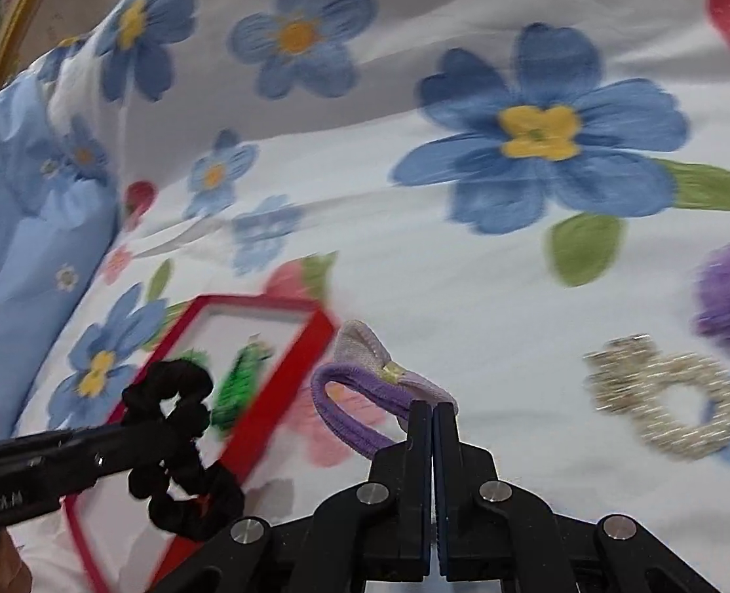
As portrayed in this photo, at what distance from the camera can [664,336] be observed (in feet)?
0.575

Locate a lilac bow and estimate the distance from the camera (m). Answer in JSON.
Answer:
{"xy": [365, 383], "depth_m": 0.137}

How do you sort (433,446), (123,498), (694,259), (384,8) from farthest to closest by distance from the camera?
(384,8) → (123,498) → (694,259) → (433,446)

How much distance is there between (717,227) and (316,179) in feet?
1.283

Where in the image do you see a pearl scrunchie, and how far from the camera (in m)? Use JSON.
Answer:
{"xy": [673, 403], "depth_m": 0.146}

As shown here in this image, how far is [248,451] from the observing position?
244 millimetres

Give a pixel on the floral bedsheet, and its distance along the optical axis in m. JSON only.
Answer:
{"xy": [483, 265], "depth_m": 0.265}

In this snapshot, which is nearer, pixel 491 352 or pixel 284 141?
pixel 491 352

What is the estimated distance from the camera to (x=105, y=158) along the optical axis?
0.638 metres

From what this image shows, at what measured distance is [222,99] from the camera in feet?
1.568

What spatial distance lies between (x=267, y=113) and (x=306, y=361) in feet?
1.146

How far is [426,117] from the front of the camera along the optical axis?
0.401 meters

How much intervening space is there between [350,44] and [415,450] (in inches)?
17.17

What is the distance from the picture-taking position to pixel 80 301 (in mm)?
628

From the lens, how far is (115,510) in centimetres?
28.1

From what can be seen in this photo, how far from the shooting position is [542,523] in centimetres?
6.5

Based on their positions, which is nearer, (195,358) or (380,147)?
(195,358)

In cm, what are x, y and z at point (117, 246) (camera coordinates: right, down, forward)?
(-47.3, -9.6, 65.9)

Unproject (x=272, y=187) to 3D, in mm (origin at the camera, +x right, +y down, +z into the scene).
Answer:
(-115, -132, 475)

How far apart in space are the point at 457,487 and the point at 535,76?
1.321ft
